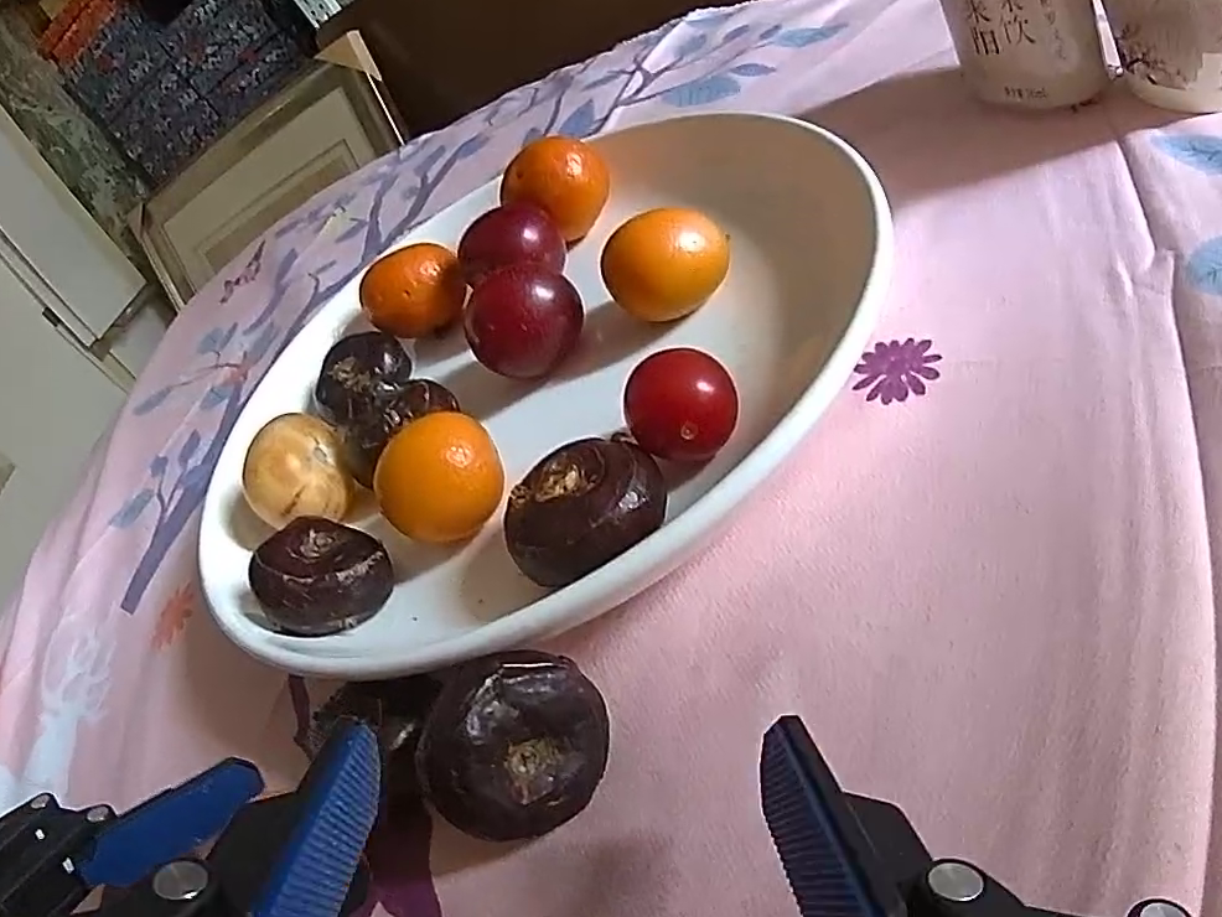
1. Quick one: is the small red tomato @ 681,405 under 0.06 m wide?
Yes.
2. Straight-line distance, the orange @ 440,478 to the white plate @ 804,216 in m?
About 0.142 m.
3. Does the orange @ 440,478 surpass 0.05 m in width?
No.
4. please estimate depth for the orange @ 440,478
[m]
About 0.202 m.
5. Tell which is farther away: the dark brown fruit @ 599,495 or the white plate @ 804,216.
The white plate.
